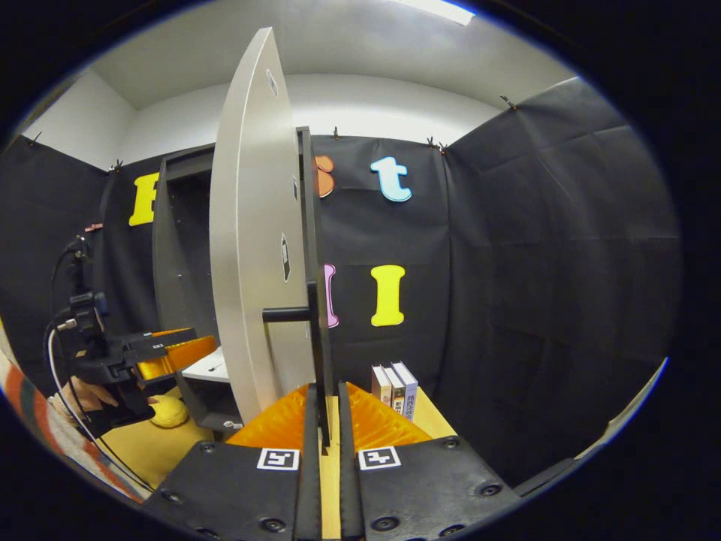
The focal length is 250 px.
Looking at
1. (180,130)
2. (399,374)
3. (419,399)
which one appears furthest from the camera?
(180,130)

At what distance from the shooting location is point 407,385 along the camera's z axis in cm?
49.3

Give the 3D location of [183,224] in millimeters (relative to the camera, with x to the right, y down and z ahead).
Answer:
(-463, -146, 503)

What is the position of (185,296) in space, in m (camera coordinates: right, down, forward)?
(-0.445, 0.075, 0.494)

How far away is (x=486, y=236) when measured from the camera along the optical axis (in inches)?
33.25

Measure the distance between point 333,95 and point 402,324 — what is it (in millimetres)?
1508

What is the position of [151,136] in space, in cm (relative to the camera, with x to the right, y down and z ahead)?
(-127.4, -101.3, 84.8)

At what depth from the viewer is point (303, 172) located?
15.64 inches

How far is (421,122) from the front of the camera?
1.21 meters

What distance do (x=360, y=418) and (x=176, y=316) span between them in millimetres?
576

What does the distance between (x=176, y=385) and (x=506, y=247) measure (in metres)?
1.48

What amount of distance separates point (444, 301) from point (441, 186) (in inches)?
23.72

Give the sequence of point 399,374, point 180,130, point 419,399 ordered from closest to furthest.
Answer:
point 399,374 → point 419,399 → point 180,130

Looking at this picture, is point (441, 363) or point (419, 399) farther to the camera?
point (441, 363)

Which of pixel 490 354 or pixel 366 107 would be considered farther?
pixel 366 107

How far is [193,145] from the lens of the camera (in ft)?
3.04

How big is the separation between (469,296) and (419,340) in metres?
0.30

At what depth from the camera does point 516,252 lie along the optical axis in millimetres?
708

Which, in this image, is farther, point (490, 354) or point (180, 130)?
point (180, 130)

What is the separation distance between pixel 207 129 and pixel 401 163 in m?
1.11

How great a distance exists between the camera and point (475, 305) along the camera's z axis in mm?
881

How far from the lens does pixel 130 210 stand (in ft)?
2.28

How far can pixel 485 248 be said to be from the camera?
85.0cm
